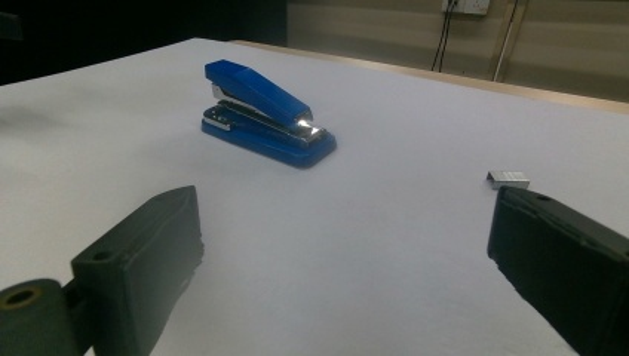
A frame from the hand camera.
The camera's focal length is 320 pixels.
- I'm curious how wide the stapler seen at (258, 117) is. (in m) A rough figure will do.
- 0.06 m
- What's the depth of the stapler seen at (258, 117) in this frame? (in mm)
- 280 mm
